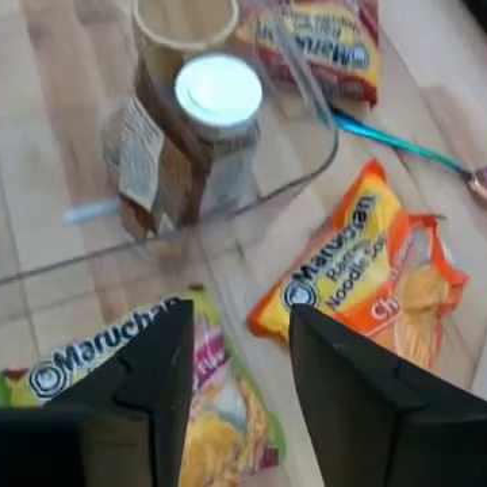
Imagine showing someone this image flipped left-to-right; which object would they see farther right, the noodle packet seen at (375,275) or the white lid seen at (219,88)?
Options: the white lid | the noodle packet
the white lid
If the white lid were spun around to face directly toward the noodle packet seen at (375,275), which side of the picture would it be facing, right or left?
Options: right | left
right
